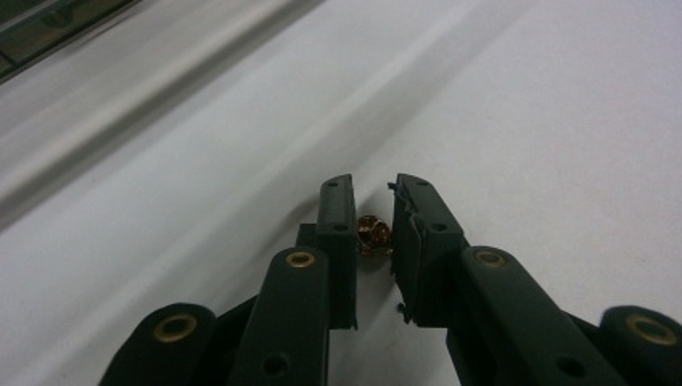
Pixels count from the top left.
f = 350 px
Please report the distance between the lens and pixel (531,82). A rough figure will do. Tell me briefly.
About 14 centimeters from the camera.
So how far is the small crumpled copper-brown ball at (372,235) from pixel (182,139)? A rough figure will do. Answer in a sentence.
The distance is about 8 centimeters.
Looking at this photo, is pixel (182,139) farther from the camera than the small crumpled copper-brown ball at (372,235)?
yep
Is pixel (115,328) located more distant from the camera compared to pixel (616,139)?
nope
Let me know the depth of pixel (406,340). A rough figure will do. Tell me briefly.
10 centimeters from the camera.
